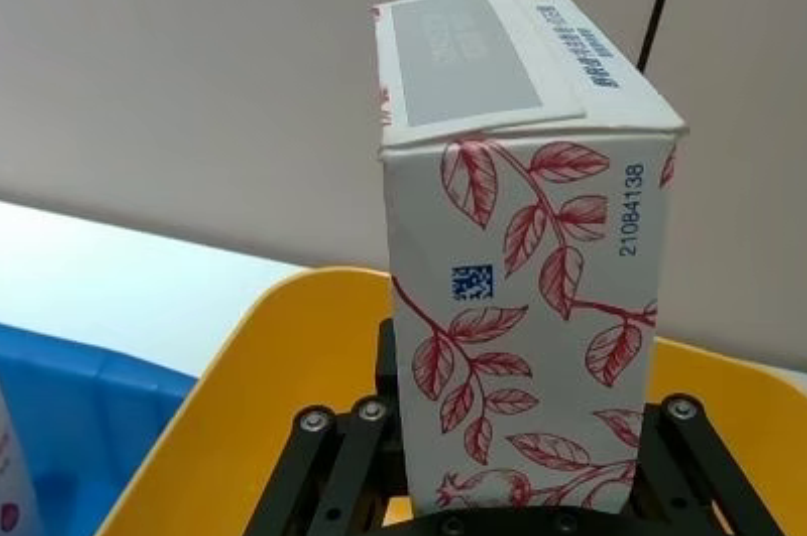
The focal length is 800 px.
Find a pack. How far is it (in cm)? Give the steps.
Pixel: (517, 289)
Edges: (388, 257), (661, 244)
Span in pixels = sqrt((661 - 388)**2 + (257 - 244)**2) = 273 px
Physical span ~ 3.5 cm
Distance = focal length * physical span / span in pixels = 800 * 3.5 / 273 = 10.3 cm
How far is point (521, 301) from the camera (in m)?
0.106
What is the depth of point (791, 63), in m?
0.330
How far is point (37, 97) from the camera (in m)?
0.406
